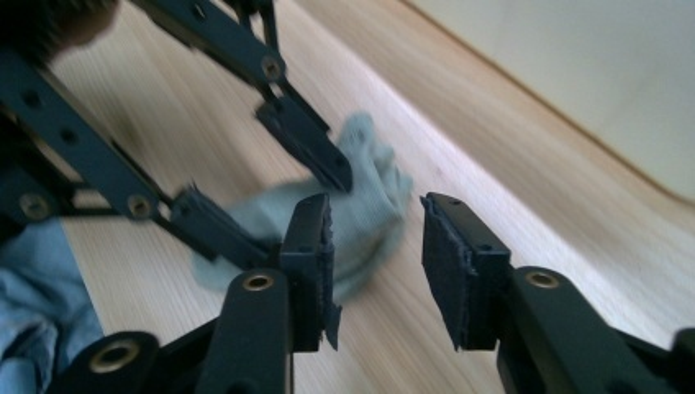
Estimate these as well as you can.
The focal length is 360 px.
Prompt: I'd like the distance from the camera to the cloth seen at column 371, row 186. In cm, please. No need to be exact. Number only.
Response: 9

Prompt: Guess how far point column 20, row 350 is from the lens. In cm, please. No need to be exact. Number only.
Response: 19

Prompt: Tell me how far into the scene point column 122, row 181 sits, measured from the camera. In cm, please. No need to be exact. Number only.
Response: 9

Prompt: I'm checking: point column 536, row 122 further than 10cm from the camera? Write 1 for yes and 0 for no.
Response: 1

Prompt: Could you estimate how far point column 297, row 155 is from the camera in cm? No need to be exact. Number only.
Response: 11

